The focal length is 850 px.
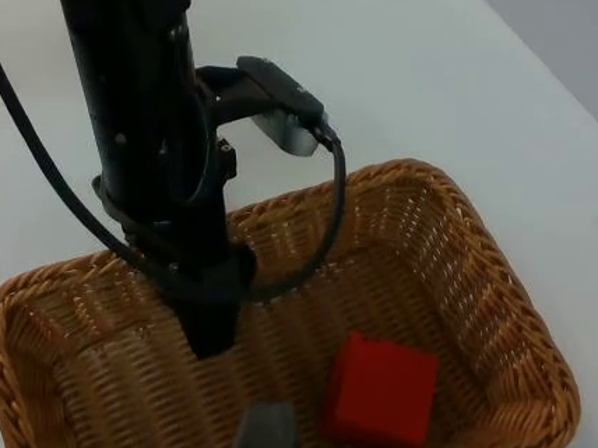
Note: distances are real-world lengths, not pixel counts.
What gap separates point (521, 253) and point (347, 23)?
224 millimetres

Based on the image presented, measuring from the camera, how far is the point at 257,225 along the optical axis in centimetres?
49.5

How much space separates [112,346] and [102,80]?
203mm

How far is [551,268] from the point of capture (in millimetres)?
591

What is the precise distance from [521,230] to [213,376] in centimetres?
24.4

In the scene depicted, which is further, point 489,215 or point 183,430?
point 489,215

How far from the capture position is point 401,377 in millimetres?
458

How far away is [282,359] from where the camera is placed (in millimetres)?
511

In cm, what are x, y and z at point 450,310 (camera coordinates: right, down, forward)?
(9.4, 5.4, 53.7)

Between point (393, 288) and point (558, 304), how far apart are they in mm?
116

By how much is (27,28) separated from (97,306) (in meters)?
0.247

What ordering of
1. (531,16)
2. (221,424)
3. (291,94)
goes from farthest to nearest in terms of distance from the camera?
(531,16)
(221,424)
(291,94)

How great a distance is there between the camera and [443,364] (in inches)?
20.87

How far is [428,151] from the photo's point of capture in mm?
622

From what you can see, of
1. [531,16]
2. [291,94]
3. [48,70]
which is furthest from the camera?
[531,16]

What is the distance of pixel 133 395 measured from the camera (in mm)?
483

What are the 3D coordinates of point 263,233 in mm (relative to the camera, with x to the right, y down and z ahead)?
(-21, 6, 502)

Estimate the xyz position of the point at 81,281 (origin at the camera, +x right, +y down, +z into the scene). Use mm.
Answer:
(-119, 31, 459)

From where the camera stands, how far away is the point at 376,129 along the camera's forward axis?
0.624m

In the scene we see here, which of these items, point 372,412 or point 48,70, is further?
point 48,70

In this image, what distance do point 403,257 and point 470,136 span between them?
0.425 ft

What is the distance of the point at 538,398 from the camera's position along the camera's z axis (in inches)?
19.24

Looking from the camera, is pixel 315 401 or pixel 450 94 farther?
pixel 450 94
